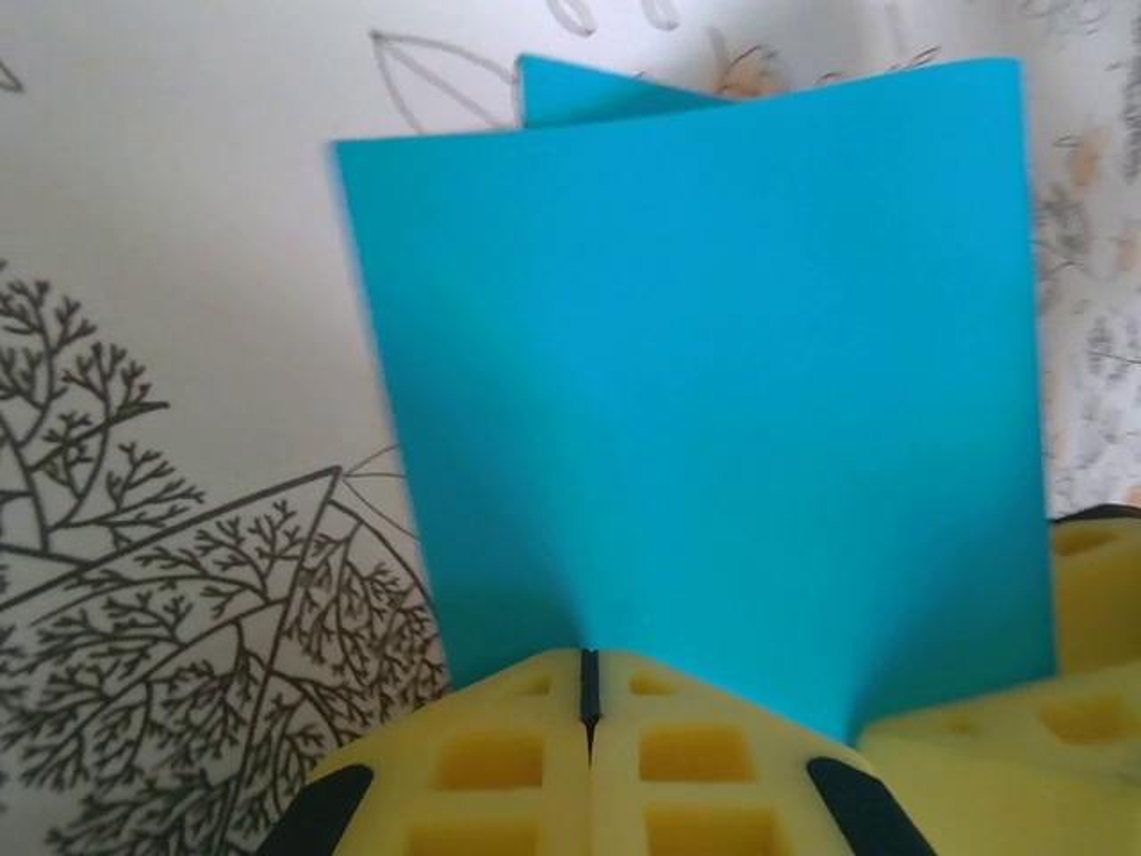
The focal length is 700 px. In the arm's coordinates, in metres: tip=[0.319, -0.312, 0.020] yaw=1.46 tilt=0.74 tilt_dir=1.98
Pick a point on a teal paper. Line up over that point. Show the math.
Teal paper: at (710, 357)
Where the gripper would land: (568, 671)
Error right in the picture ≈ 0.016 m
Error up in the picture ≈ 0.043 m
Picture right, in the arm's axes = (cos(yaw), sin(yaw)) = (cos(1.46), sin(1.46)) = (0.111, 0.994)
Picture up, in the arm's axes = (-sin(yaw), cos(yaw)) = (-0.994, 0.111)
Move = error right × picture right + error up × picture up = 0.016 × (0.111, 0.994) + 0.043 × (-0.994, 0.111) = (-0.041, 0.021) m
Target = tip + move = (0.319, -0.312) + (-0.041, 0.021) = (0.278, -0.291) m
Length of the move = √((-0.041)² + 0.021²) = 0.046 m
Already lined up (within 0.02 m)? 0.046 ≥ 0.02, so no
